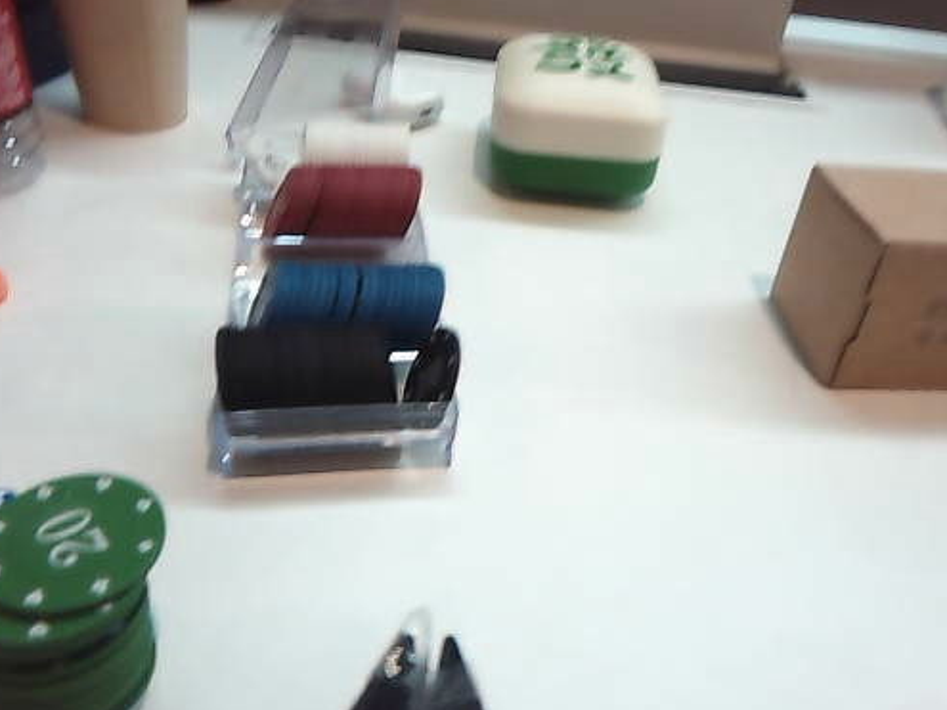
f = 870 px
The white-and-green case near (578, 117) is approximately 3.3 in in width.
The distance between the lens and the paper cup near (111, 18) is 16.4 in.
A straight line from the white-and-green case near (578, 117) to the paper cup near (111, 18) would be 9.0 in long.
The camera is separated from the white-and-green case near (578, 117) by 16.2 in.
